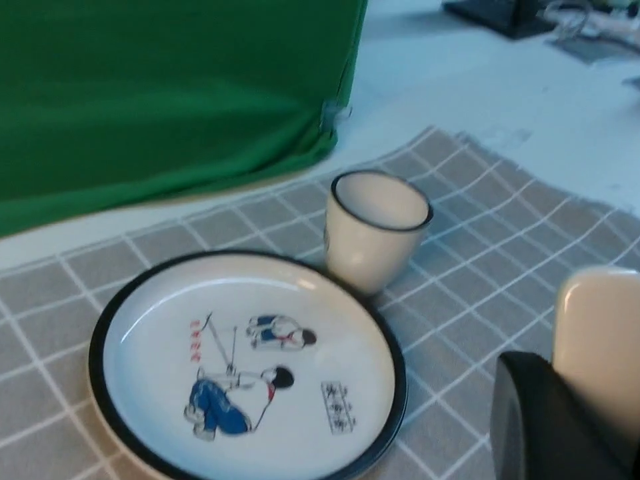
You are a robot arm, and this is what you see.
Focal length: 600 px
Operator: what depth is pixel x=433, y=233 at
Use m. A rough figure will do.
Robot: 0.56 metres
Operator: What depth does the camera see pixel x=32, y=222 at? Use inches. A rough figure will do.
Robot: 17 inches
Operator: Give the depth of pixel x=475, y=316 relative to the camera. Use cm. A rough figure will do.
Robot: 48 centimetres
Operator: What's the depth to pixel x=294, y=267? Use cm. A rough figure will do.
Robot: 44 centimetres
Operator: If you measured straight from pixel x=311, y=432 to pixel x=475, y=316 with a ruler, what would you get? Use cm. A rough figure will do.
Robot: 19 centimetres
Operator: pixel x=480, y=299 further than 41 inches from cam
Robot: no
